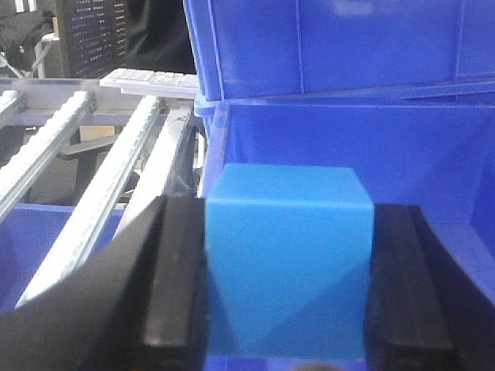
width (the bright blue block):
0.034 m
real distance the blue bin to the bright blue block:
0.562 m
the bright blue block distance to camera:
0.104 m
